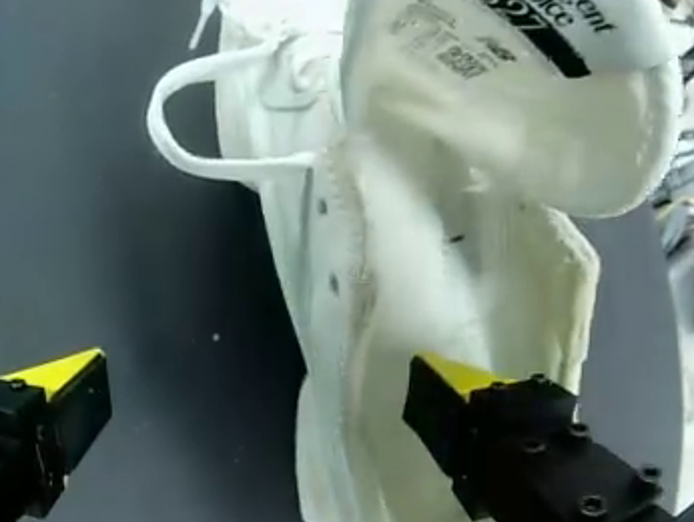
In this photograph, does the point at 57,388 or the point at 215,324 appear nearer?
the point at 57,388

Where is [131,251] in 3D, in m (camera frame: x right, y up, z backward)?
(-0.096, 0.002, -0.172)

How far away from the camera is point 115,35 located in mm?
180

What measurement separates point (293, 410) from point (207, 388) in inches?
1.52

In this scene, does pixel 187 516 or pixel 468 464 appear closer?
pixel 468 464

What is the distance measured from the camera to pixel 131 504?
0.523ft

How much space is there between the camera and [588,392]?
0.684ft

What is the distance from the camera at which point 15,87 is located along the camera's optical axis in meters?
0.17

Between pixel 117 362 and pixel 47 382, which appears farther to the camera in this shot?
pixel 117 362

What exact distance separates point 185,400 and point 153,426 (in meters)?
0.02

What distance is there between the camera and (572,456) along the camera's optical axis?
0.201ft

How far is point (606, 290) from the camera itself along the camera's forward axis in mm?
217

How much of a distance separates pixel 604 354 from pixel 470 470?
0.614ft

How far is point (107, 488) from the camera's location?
15.8cm

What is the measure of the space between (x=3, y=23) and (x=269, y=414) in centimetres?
27.8

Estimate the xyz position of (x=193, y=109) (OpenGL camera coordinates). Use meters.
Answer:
(-0.072, 0.072, -0.184)

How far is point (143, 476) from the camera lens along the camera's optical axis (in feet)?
0.53
